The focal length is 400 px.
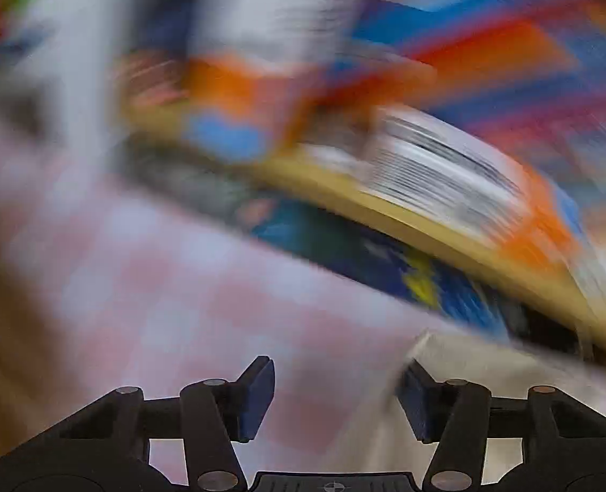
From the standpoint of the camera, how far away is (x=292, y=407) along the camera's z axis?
171 millimetres

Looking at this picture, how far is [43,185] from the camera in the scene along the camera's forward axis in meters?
0.208

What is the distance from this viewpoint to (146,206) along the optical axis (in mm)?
221

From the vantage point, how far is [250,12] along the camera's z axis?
0.548ft

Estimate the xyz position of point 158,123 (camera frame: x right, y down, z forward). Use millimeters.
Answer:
(-88, -75, 224)

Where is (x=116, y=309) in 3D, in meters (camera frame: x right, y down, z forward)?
(-0.091, 0.030, 0.177)

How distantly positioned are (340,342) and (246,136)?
124mm

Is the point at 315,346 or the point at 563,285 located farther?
the point at 563,285

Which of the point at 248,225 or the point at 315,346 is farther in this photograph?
the point at 248,225

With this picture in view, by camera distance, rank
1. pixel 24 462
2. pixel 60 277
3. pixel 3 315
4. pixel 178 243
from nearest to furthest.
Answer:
pixel 24 462 < pixel 3 315 < pixel 60 277 < pixel 178 243

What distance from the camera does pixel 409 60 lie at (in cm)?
22.9

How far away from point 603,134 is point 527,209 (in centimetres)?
9.4

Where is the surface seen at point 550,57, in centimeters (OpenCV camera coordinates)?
(15.4, -12.4, 19.8)

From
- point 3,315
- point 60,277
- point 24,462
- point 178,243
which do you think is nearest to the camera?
point 24,462

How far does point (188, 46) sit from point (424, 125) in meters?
0.153

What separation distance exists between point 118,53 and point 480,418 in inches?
10.02

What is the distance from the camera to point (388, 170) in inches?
8.91

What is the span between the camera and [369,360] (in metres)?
0.196

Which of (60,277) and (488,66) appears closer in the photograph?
(60,277)

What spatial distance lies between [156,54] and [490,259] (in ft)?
0.827

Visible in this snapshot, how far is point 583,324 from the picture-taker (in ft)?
0.732

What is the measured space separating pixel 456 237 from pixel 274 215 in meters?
0.111

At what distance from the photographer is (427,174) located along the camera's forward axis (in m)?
0.222
